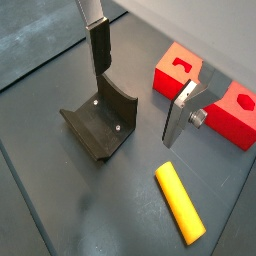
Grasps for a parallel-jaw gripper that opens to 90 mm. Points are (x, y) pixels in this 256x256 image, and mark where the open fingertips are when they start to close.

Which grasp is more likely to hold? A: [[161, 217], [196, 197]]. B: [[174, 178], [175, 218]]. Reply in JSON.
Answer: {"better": "A", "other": "too_narrow"}

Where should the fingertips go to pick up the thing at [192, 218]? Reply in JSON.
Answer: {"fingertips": [[163, 210], [189, 192]]}

